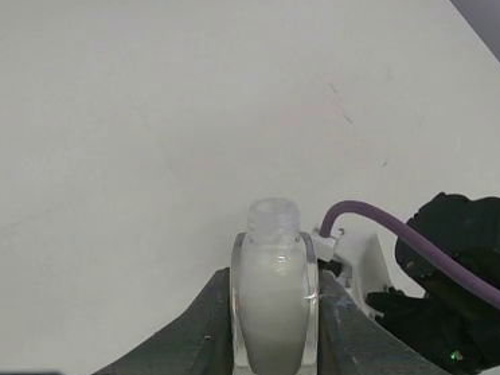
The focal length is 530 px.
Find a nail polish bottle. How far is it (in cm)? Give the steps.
Pixel: (274, 266)
Endpoints: (231, 298), (316, 298)
Span in pixels = 316 - 231 = 85 px
Real span ≈ 1.9 cm
Depth = focal length × real span / span in pixels = 530 × 1.9 / 85 = 11.8 cm
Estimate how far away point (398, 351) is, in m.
0.092
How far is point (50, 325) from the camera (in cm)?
42.8
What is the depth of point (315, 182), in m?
0.564
